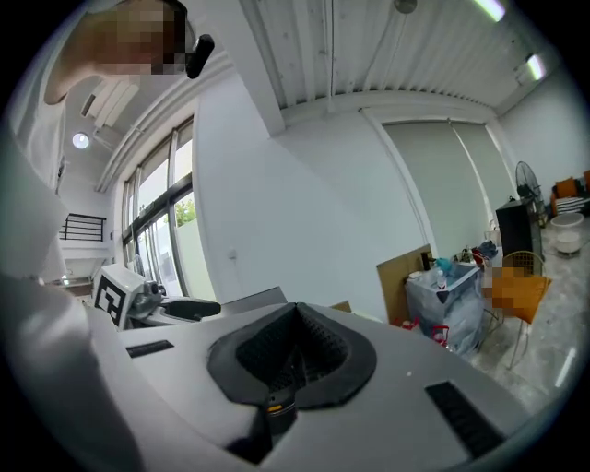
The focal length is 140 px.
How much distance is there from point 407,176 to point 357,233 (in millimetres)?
852

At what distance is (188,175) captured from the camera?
6.292ft

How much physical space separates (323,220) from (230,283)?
119.7cm

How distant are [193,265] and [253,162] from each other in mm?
1805

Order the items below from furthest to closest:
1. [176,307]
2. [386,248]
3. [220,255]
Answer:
[220,255] > [386,248] > [176,307]

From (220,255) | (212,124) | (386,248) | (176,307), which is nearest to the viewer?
(176,307)

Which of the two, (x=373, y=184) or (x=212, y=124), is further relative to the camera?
(x=212, y=124)

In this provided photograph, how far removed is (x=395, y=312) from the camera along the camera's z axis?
112.1 cm

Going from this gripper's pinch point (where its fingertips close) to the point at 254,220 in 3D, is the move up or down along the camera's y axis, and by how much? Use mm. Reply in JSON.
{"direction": "up", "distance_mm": 199}

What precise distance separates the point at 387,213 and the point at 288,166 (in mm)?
1116

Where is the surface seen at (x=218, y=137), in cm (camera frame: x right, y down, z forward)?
(-110.4, -135.9, 157.5)

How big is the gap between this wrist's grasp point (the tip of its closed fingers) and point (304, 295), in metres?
1.29

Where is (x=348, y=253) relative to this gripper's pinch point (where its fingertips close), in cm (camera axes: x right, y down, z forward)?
(48.0, 11.6, 114.7)

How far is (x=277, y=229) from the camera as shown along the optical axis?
1365mm

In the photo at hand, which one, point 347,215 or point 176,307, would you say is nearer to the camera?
point 176,307

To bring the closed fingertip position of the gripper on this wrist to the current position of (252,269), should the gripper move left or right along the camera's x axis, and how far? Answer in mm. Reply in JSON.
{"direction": "left", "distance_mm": 465}

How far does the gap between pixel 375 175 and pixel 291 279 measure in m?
1.34

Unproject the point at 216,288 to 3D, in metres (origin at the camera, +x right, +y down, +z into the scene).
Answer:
(-0.943, 0.614, 1.428)

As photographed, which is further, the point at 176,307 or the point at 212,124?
the point at 212,124

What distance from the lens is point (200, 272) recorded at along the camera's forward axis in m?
1.86

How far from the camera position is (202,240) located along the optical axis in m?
1.49

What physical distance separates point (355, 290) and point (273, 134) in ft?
6.25

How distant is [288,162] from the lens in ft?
4.57

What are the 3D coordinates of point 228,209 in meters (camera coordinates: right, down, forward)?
(-0.783, -0.283, 1.466)

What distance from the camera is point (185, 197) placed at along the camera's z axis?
6.658 ft

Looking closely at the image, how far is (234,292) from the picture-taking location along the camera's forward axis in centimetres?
139.8

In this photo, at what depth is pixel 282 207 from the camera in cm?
136.9
